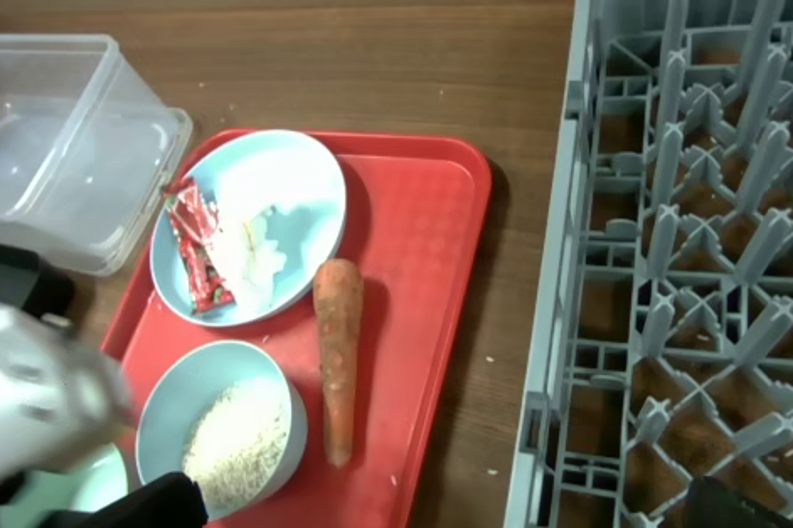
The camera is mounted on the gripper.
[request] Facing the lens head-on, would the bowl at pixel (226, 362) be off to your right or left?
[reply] Right
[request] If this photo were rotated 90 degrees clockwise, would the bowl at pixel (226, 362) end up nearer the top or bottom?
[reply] Top
